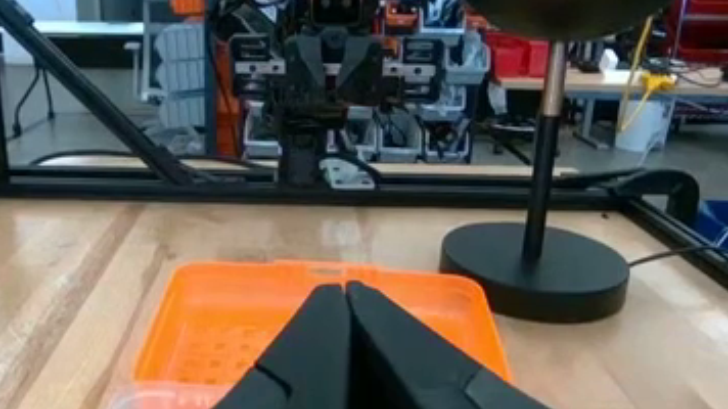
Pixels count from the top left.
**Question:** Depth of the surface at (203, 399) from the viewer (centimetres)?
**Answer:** 34.9 centimetres.

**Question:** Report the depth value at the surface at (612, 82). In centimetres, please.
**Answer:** 237.8 centimetres.

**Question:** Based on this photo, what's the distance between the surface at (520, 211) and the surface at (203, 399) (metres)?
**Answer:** 0.507 metres.

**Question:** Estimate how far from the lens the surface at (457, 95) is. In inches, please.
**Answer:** 92.5 inches.

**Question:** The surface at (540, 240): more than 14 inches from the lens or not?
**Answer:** Yes.

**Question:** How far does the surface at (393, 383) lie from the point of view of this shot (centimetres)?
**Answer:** 7.5 centimetres.

